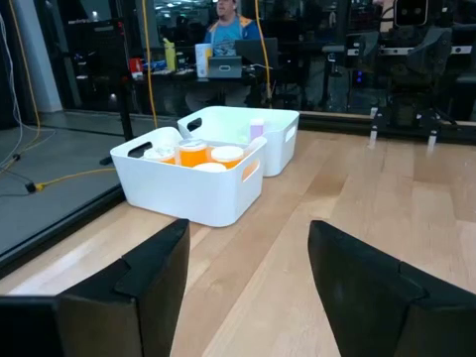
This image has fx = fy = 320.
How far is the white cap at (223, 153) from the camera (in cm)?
46.0
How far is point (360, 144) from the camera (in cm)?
65.9
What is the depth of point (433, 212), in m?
0.413
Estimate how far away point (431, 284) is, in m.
0.062
